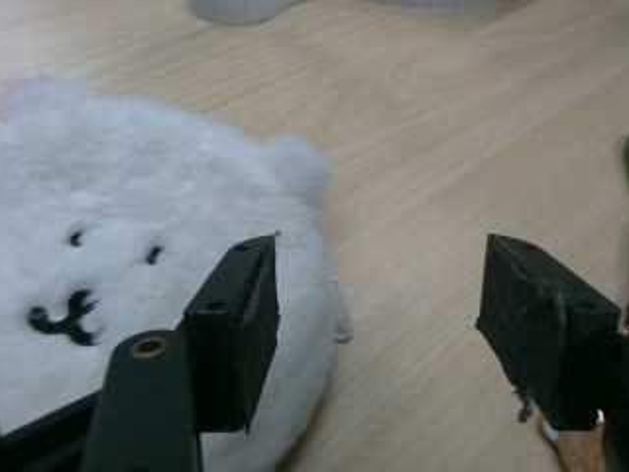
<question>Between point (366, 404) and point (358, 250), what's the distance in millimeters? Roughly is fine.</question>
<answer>56</answer>
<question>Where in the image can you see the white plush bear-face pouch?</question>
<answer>(77, 286)</answer>
